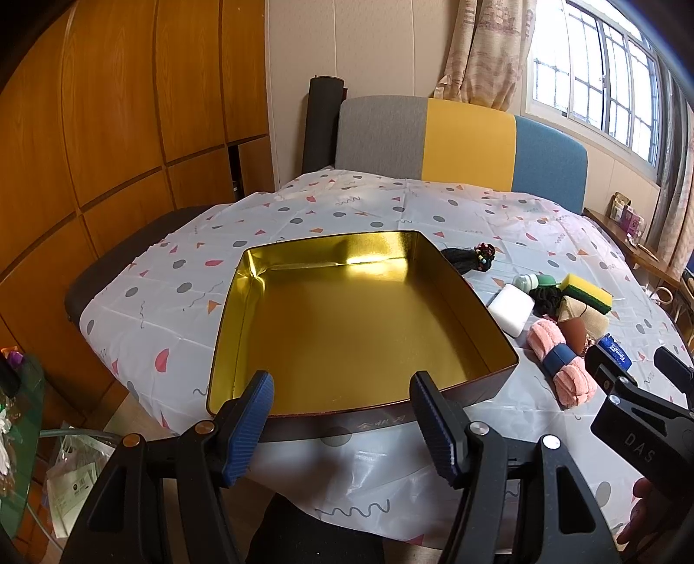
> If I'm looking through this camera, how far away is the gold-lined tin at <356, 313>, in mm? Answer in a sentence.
The camera sees the gold-lined tin at <356, 313> at a depth of 336 mm.
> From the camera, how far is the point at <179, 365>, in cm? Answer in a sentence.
The z-distance from the camera to the point at <179, 365> is 27.1 cm.
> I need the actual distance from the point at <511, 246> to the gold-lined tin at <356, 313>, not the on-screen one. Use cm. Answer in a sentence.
Measured in 3D, the distance from the point at <511, 246> to the gold-lined tin at <356, 313> is 41.5 cm.
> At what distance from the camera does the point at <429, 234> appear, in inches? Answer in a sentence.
The point at <429, 234> appears at a camera distance of 20.2 in.
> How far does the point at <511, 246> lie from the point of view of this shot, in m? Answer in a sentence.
Relative to the camera, the point at <511, 246> sits at a depth of 0.494 m.
